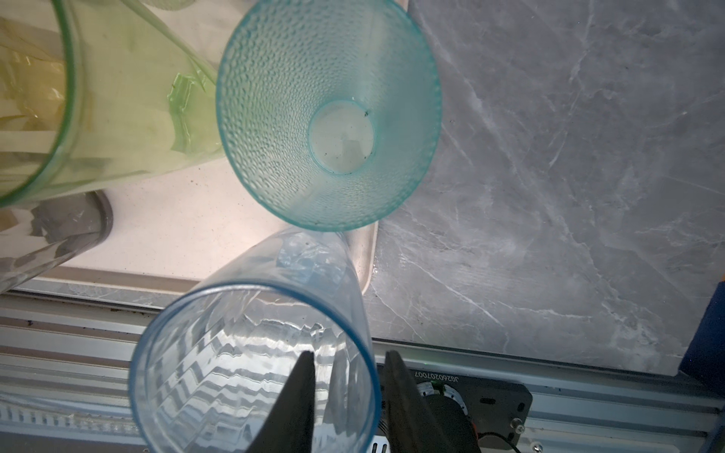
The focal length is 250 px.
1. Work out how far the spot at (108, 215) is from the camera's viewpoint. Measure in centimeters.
20.9 cm.
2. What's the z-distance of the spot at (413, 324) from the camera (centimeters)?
24.0 cm.
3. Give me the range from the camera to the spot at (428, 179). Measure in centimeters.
21.1 cm.
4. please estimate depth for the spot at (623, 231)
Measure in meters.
0.224 m.
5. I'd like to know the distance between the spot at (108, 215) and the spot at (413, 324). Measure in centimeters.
27.7 cm.
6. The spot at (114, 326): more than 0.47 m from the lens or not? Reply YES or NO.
NO.
